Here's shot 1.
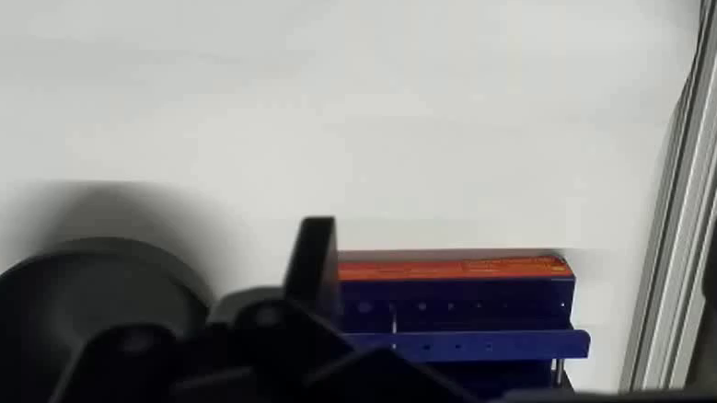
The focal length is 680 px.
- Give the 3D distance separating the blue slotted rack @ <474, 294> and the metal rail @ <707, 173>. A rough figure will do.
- 197mm
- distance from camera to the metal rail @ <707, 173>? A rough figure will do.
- 485mm
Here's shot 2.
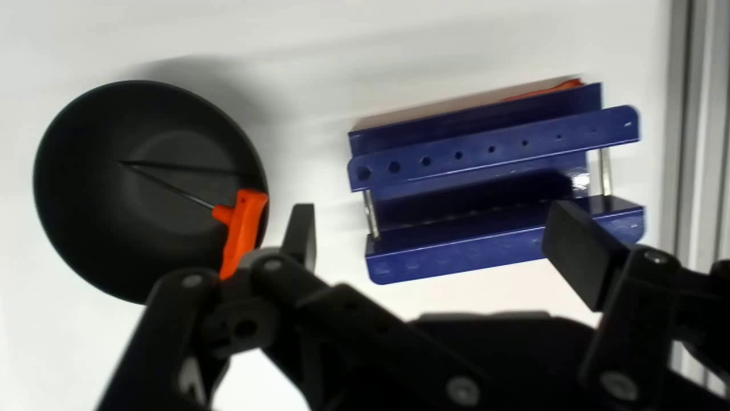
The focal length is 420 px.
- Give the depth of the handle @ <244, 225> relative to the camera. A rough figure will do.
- 350mm
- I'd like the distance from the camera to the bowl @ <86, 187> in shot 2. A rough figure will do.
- 375mm
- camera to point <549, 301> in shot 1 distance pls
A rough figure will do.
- 508mm
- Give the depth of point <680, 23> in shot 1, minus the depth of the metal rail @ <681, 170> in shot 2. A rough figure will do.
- 88mm
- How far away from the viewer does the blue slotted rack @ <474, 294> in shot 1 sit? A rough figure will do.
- 510mm
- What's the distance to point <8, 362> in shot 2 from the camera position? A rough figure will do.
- 453mm
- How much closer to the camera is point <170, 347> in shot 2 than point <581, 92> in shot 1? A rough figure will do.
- 397mm
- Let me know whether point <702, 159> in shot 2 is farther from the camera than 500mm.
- nope
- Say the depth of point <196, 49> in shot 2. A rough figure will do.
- 383mm
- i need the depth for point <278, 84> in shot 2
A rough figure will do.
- 385mm
